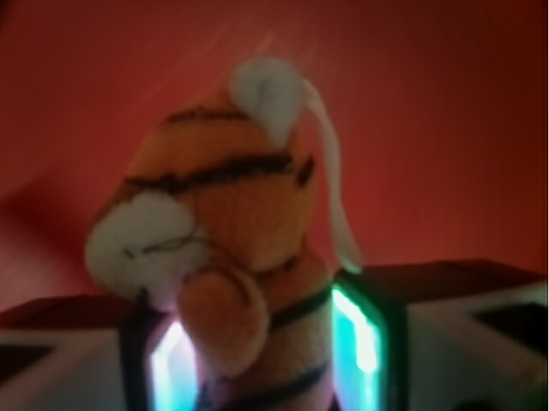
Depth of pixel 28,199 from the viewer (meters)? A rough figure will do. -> Approximately 0.07 meters.
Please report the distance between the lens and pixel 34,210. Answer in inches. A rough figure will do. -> 3 inches, roughly.
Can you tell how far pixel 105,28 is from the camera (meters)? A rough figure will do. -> 0.07 meters from the camera.
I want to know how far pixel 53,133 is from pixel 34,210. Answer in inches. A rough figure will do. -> 1 inch or so.
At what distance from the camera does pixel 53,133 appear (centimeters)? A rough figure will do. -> Approximately 7 centimeters.
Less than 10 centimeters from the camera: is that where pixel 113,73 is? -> yes
